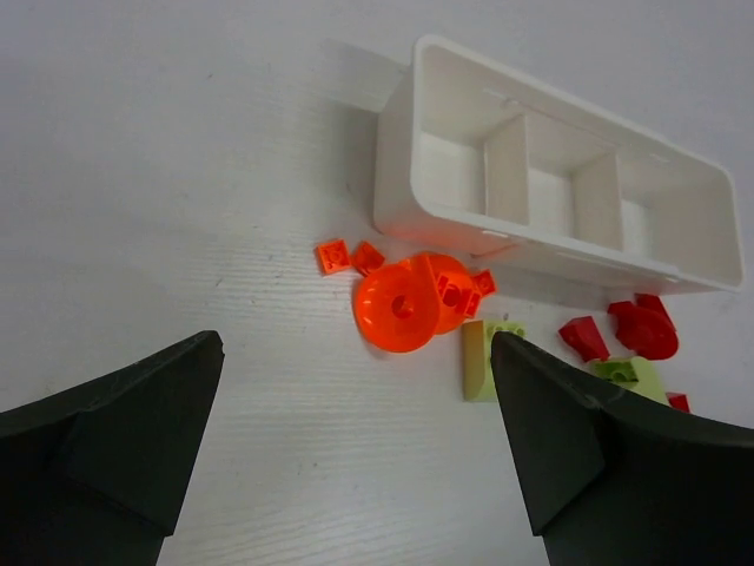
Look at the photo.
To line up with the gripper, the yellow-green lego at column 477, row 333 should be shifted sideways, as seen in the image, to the left.
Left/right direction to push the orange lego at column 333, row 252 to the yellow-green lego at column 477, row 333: right.
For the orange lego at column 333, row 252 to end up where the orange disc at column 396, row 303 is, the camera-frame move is 1.3 inches to the right, 1.1 inches down and 0.0 inches forward.
